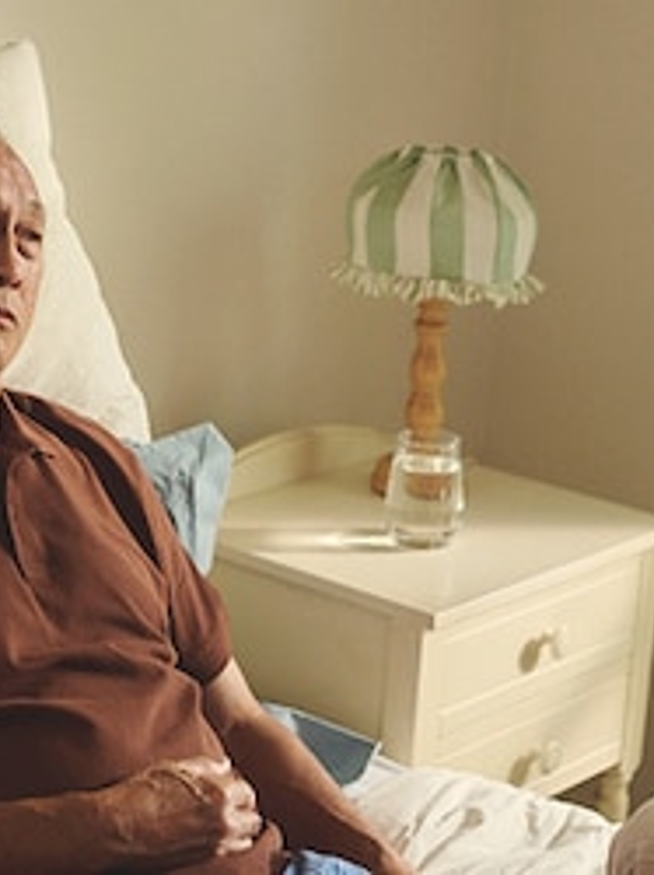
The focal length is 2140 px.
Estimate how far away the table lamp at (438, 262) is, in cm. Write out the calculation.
Endpoints: (432, 144), (432, 438)
Actual size ≈ 33.5 cm
Apparent size = 438 − 144 = 294 px
Distance = focal length × actual size / apparent size = 2140 × 33.5 / 294 = 243.8 cm
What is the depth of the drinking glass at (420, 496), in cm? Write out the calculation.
Endpoints: (408, 430), (408, 547)
Actual size ≈ 13.2 cm
Apparent size = 547 − 430 = 117 px
Distance = focal length × actual size / apparent size = 2140 × 13.2 / 117 = 241.4 cm
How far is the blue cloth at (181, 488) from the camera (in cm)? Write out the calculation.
Endpoints: (137, 441), (208, 572)
Actual size ≈ 14.7 cm
Apparent size = √((208 − 137)² + (572 − 441)²) = 149 px
Distance = focal length × actual size / apparent size = 2140 × 14.7 / 149 = 211.1 cm
